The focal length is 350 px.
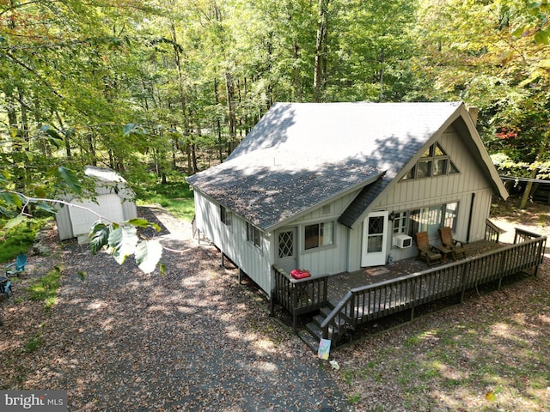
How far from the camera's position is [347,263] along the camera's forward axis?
992 cm

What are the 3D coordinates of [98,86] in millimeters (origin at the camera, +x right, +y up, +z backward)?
(-4498, 3054, -8812)

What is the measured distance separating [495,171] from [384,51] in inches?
659

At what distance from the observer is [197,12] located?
2175cm

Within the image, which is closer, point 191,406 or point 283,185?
point 191,406

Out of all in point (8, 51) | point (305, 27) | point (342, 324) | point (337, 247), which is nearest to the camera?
point (8, 51)

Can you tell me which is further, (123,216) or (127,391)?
(123,216)

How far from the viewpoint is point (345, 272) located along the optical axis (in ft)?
32.7

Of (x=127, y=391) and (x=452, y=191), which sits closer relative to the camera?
(x=127, y=391)

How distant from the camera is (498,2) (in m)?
9.76

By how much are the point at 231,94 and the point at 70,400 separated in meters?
24.8

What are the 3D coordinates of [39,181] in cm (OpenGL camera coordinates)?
(-450, 47, -660)

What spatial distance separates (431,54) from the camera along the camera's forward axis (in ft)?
52.3

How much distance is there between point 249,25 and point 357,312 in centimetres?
1862

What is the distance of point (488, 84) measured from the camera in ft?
43.5

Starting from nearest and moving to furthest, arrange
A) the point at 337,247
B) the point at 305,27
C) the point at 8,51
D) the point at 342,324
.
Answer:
the point at 8,51, the point at 342,324, the point at 337,247, the point at 305,27

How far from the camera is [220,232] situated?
12.1m

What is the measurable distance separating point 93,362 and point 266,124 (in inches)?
497

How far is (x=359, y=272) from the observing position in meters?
9.98

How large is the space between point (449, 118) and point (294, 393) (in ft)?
26.2

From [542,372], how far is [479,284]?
2.92 m

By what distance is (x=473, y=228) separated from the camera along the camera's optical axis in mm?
12219

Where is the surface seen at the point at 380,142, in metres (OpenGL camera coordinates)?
(3.29, 2.00, -10.80)
